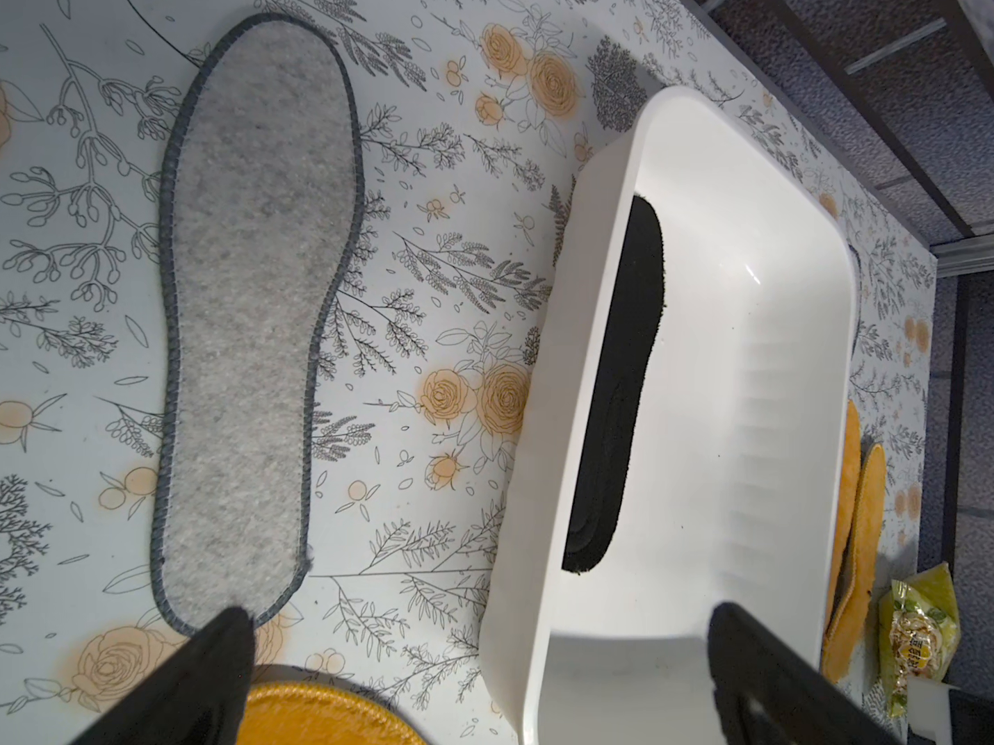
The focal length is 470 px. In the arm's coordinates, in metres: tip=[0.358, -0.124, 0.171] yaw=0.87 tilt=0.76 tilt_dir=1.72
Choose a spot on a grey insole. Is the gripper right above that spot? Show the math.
Grey insole: at (254, 293)
Where the gripper would land: (309, 496)
Offset right in the picture ≈ -0.026 m
Offset up in the picture ≈ 0.088 m
Picture right, in the arm's axes = (cos(yaw), sin(yaw)) = (cos(0.87), sin(0.87)) = (0.645, 0.764)
Picture up, in the arm's axes = (-sin(yaw), cos(yaw)) = (-0.764, 0.645)
Move = offset right * picture right + offset up * picture up = -0.026 * (0.645, 0.764) + 0.088 * (-0.764, 0.645) = (-0.084, 0.037) m
Goal = tip + move = (0.358, -0.124) + (-0.084, 0.037) = (0.274, -0.087) m
Distance to move = sqrt((-0.084)^2 + 0.037^2) = 0.092 m
Lined up (within 0.02 m)? 0.092 >= 0.02, so no
